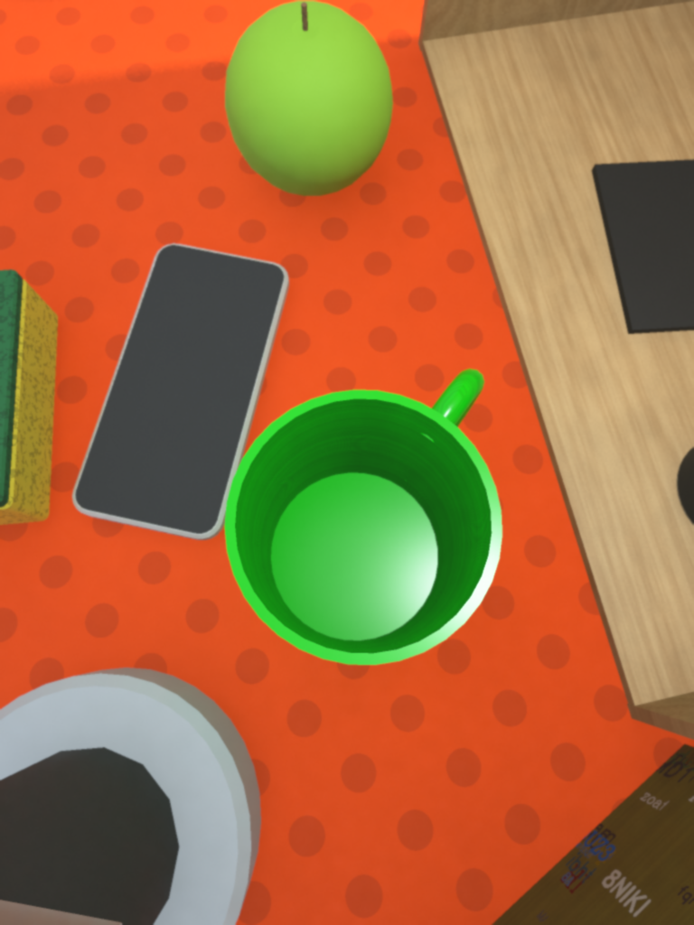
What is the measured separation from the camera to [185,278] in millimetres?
286

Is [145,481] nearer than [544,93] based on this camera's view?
Yes

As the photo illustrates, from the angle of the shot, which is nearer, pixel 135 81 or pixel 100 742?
pixel 100 742

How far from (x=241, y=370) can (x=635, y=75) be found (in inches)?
11.29

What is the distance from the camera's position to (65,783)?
16.6 cm

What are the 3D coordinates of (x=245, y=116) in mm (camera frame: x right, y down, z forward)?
(-46, -156, 256)

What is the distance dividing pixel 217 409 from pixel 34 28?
273mm

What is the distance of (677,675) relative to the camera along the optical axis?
24.2cm

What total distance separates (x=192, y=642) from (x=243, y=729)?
0.138 feet

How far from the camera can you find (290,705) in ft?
0.794

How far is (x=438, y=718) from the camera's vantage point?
9.51 inches

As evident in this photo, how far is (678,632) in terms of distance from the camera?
0.247 meters

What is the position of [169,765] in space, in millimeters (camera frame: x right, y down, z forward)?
(-64, 108, 204)

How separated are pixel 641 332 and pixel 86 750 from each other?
0.993ft

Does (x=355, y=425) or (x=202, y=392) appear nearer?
(x=355, y=425)

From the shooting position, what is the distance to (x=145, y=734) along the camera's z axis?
206 mm

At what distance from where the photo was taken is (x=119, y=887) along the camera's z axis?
0.149 meters

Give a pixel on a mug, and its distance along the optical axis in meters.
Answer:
(366, 523), 0.259 meters
